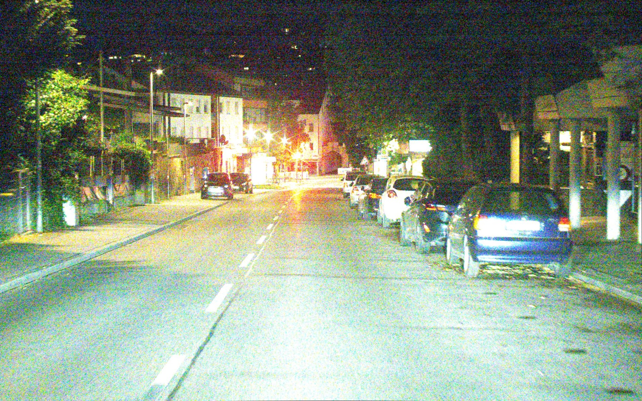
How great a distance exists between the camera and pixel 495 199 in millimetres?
16996

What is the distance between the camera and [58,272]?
58.7 ft

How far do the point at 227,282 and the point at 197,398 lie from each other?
8178mm

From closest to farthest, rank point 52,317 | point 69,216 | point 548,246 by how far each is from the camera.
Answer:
point 52,317
point 548,246
point 69,216

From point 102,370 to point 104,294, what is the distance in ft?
18.6

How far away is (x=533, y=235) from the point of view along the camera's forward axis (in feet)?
54.8

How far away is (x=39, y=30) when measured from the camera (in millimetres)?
20335

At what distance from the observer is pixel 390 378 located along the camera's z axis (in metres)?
8.44

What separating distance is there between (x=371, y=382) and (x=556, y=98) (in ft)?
70.5

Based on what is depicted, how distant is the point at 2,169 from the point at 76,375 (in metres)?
15.6

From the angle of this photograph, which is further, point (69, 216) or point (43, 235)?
point (69, 216)

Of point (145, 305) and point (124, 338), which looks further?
point (145, 305)

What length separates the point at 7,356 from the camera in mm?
9629

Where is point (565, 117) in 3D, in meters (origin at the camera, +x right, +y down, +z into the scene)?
(6.42, -2.04, 29.81)

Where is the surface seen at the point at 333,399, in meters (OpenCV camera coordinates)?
(0.10, 1.36, 7.73)

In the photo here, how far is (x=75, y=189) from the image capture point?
30701mm

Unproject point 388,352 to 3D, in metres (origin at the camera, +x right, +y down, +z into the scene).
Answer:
(0.59, 1.31, 9.69)

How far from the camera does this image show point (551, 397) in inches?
308

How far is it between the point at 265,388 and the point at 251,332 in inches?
109

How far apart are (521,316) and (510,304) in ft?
3.55

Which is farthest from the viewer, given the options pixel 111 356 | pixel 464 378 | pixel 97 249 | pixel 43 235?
pixel 43 235

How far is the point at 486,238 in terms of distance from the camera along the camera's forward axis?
16.7m

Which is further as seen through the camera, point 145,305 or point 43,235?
point 43,235
